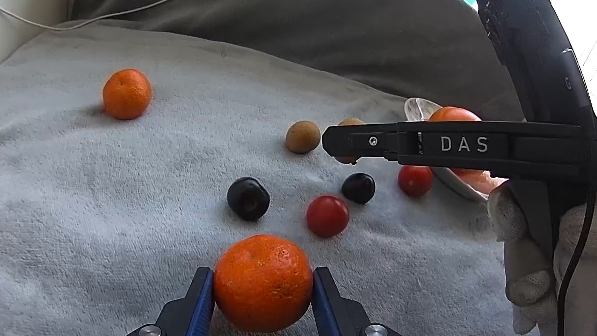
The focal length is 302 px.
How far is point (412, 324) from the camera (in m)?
0.148
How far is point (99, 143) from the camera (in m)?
0.170
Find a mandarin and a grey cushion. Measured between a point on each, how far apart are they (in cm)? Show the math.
Mandarin: at (261, 284), depth ≈ 10.1 cm
Grey cushion: at (49, 215), depth ≈ 12.7 cm
Offset in the image plane ≈ 11.1 cm
Depth offset = 12.7 − 10.1 = 2.6 cm
Straight-line distance = √(offset in the image plane² + depth offset²) = √(11.1² + 2.6²) = 11.4 cm
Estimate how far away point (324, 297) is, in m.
0.098
